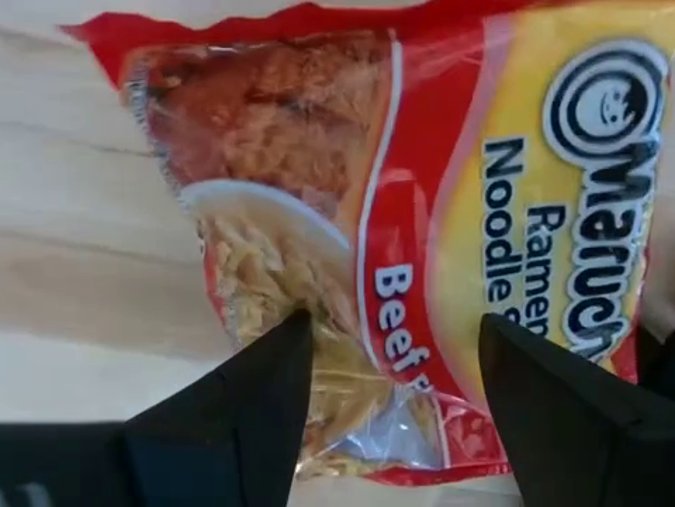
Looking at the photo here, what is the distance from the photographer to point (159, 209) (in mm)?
129

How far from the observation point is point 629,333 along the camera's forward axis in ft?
0.373

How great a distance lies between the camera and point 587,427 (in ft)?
0.204

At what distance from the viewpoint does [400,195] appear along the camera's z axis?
0.306 feet

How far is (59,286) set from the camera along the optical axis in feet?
0.455

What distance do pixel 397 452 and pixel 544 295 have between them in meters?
0.057

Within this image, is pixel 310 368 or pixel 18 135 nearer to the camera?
pixel 310 368

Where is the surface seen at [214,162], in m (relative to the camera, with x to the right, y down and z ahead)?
(-0.025, -0.018, 0.092)

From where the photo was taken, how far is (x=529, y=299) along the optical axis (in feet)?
0.351

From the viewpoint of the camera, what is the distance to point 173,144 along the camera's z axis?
92 millimetres

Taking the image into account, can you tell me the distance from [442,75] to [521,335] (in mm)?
53

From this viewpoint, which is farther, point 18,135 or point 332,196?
point 18,135

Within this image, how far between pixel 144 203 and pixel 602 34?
0.117 metres

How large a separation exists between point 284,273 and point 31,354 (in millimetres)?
103

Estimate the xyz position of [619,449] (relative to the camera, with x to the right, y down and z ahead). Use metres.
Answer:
(0.036, 0.025, 0.055)

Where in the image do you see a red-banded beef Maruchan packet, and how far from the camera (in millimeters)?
(464, 183), 94 millimeters

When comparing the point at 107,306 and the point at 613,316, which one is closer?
the point at 613,316

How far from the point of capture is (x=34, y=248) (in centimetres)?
13.3
